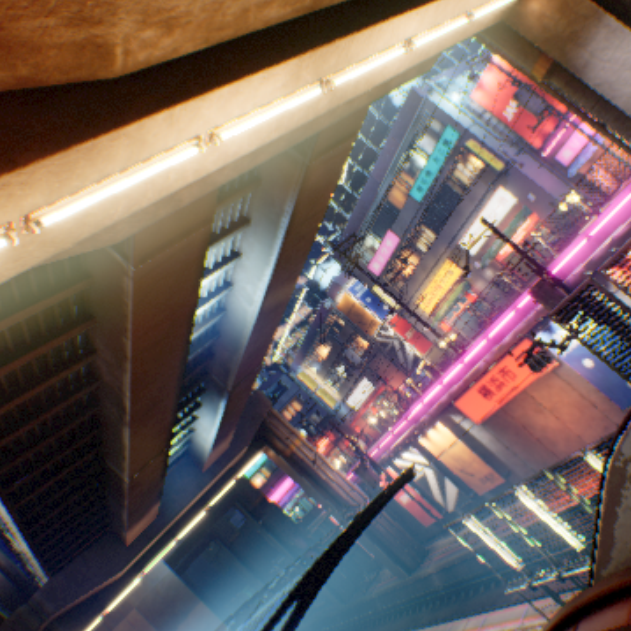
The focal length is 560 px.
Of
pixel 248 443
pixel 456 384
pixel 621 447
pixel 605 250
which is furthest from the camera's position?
pixel 248 443

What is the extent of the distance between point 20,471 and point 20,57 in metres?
16.4

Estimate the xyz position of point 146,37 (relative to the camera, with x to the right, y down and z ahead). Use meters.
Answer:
(-1.81, -3.06, 6.34)

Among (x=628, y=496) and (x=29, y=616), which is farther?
(x=29, y=616)

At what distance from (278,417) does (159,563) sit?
1367 cm

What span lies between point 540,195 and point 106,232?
27136 millimetres

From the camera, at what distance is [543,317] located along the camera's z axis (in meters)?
19.9

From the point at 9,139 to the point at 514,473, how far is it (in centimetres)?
2745

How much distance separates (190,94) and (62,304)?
870 cm

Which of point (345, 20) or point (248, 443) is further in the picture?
point (248, 443)

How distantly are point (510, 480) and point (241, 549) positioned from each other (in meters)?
39.4

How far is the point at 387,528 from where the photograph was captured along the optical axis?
118ft

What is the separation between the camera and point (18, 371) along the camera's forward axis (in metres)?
14.6

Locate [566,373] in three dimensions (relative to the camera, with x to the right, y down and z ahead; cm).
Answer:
(1031, 235, 2196)

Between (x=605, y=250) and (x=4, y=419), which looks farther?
(x=605, y=250)

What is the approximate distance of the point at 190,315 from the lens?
1565 cm

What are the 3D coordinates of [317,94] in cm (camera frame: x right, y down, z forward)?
(7, -340, 854)

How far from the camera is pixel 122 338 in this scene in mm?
14303

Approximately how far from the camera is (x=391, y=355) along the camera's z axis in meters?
51.1

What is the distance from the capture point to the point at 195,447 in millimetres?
33546

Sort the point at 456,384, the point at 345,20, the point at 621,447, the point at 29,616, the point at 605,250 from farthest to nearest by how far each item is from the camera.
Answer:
the point at 29,616, the point at 456,384, the point at 605,250, the point at 345,20, the point at 621,447

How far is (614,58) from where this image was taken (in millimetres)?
12287

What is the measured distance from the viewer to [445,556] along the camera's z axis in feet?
105
